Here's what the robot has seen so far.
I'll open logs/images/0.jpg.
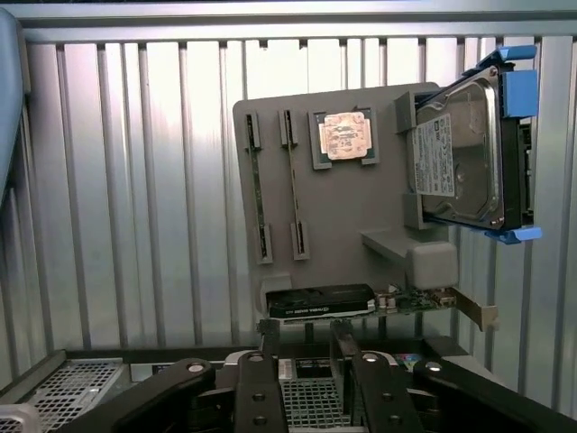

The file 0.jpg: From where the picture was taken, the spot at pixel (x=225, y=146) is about 14.2 inches away.
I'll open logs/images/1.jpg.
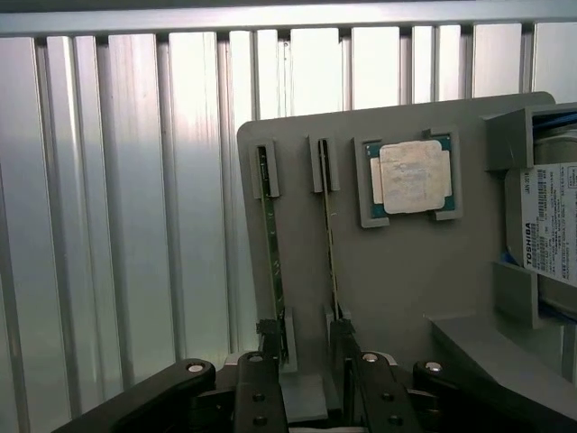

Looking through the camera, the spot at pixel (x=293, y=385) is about 9.4 inches away.
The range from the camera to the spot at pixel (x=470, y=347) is 7.9 inches.
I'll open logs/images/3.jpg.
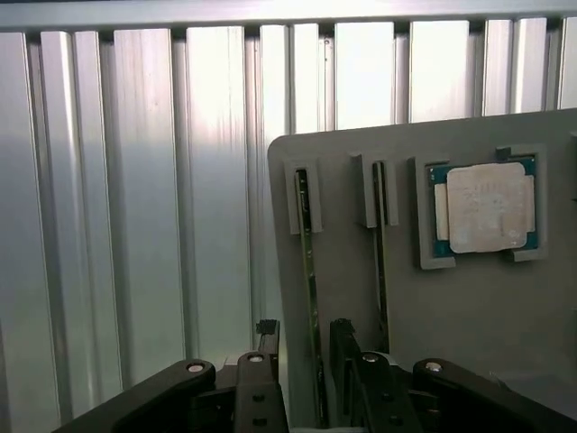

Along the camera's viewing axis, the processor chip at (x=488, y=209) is 6.9 inches out.
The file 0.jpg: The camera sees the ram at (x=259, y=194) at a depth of 13.6 inches.
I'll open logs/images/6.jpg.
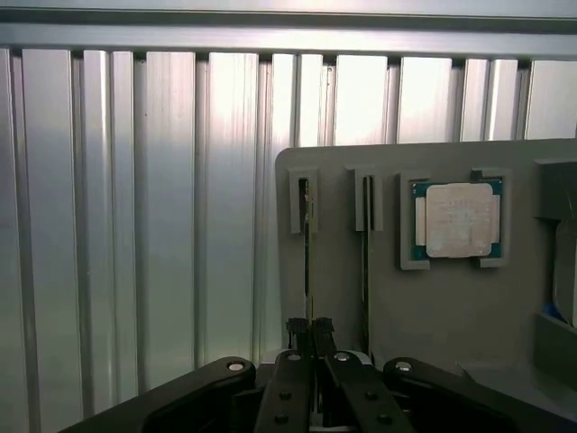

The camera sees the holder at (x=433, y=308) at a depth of 8.8 inches.
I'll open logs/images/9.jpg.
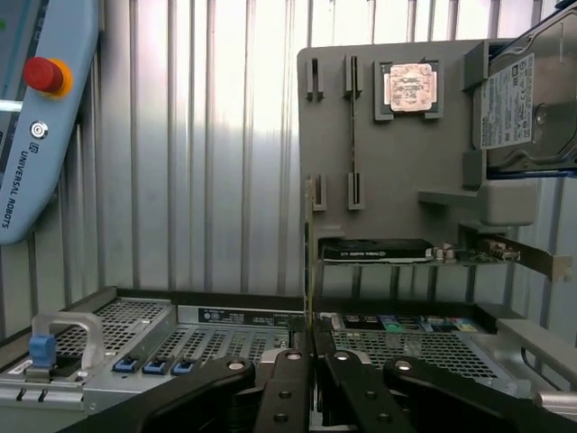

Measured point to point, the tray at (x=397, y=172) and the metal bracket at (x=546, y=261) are 5.9 inches apart.
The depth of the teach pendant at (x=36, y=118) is 13.1 inches.
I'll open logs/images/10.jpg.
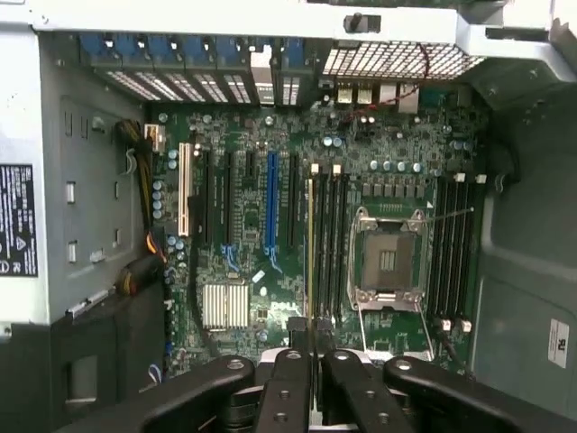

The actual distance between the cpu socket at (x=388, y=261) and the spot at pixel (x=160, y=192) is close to 9.1 inches.
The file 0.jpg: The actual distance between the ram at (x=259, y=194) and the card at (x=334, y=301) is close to 4.9 inches.
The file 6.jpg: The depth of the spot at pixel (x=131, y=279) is 9.3 inches.
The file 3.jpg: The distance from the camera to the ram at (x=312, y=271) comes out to 7.3 inches.
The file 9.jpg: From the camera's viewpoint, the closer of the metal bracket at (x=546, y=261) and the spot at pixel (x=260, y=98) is the metal bracket at (x=546, y=261).
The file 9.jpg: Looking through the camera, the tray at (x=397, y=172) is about 13.9 inches away.
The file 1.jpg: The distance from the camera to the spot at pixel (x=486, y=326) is 9.0 inches.
